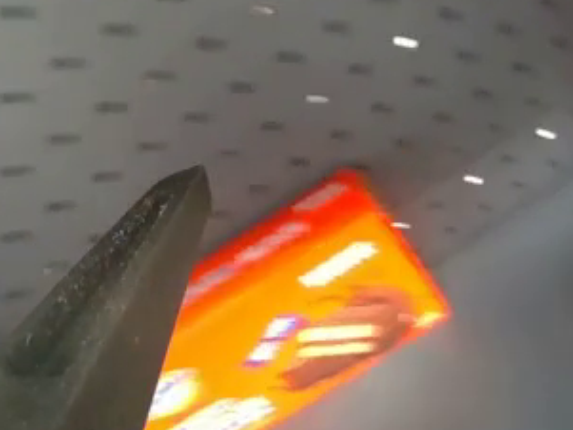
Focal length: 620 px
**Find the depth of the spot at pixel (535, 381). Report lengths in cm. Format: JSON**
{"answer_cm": 29.4}

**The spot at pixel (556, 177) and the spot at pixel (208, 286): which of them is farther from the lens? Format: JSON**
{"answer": "spot at pixel (556, 177)"}

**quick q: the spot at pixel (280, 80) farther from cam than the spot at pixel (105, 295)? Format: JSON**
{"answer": true}

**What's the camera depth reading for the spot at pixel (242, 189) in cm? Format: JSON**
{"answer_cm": 31.7}

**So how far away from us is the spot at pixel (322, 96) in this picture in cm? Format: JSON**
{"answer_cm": 29.8}

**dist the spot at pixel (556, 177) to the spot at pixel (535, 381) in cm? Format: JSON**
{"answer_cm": 13.3}

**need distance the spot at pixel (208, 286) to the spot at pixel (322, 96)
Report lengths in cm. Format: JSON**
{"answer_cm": 10.6}

